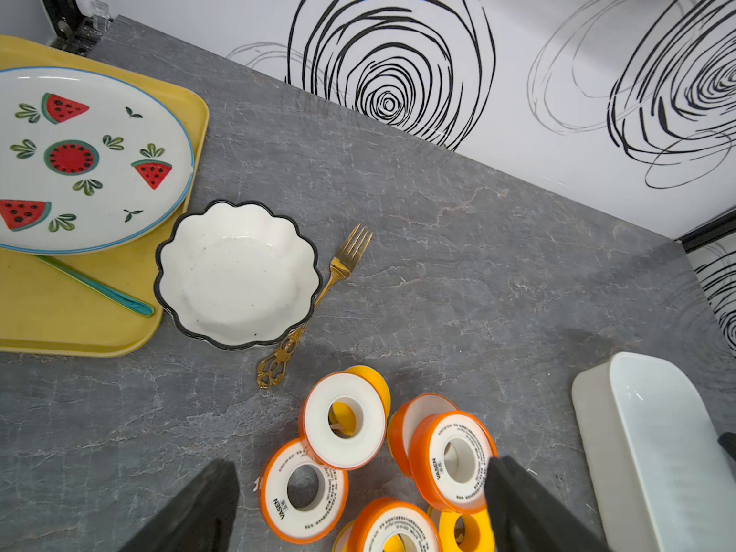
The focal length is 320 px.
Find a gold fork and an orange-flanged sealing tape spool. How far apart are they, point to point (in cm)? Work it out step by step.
Gold fork: at (272, 366), depth ~ 30.7 cm
Orange-flanged sealing tape spool: at (301, 526), depth ~ 24.8 cm
Gap in the image plane ~ 10.9 cm
Depth gap = 30.7 - 24.8 = 5.9 cm
Straight-line distance = sqrt(gap in the image plane**2 + depth gap**2) = sqrt(10.9**2 + 5.9**2) = 12.4 cm
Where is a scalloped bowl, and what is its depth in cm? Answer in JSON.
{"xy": [237, 283], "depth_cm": 31.8}
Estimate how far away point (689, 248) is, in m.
0.74
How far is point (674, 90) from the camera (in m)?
0.49
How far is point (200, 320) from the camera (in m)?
0.29
